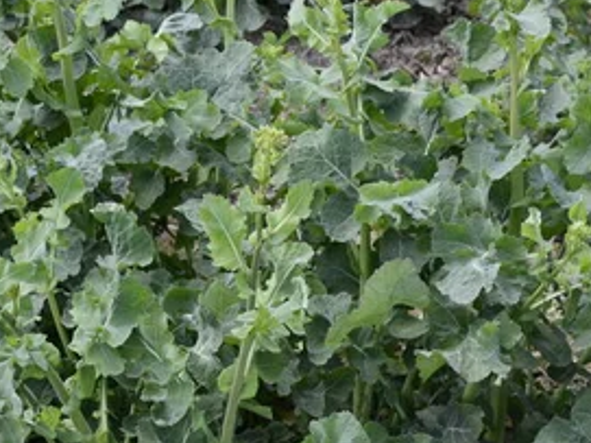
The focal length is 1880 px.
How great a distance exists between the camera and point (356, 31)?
334 centimetres

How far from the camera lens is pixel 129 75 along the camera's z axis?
374cm

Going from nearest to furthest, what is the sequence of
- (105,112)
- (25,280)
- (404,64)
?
(25,280) < (105,112) < (404,64)

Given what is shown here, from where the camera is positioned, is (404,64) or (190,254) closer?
(190,254)

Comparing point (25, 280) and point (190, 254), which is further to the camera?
point (190, 254)

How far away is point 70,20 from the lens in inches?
150

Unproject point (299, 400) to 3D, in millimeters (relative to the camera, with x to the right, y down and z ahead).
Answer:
(8, 314, 3299)

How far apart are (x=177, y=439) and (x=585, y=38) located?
191 centimetres

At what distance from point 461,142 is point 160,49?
0.62m

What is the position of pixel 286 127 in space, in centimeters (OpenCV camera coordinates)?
(-2, -17, 346)

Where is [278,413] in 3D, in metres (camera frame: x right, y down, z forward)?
(-0.03, 0.38, 3.71)

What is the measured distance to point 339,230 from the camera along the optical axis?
3265 millimetres

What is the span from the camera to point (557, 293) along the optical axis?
3.17m

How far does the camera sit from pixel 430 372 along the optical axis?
326cm

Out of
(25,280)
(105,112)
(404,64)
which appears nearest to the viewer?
(25,280)

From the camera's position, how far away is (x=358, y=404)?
3.39m

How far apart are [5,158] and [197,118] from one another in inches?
15.7

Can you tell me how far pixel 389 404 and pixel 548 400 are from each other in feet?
1.07

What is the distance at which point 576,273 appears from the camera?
3115 mm

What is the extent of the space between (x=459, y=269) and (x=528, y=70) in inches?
27.7

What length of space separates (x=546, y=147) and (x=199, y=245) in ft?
2.43

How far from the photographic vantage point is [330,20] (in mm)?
3257
